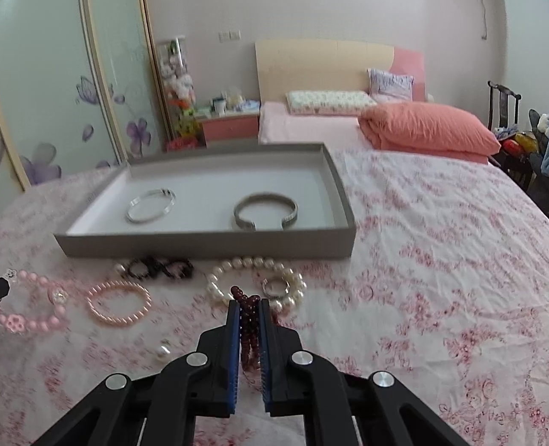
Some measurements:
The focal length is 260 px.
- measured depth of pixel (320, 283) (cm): 21
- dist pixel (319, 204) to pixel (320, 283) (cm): 11
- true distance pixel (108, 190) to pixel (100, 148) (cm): 128
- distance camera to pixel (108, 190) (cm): 34
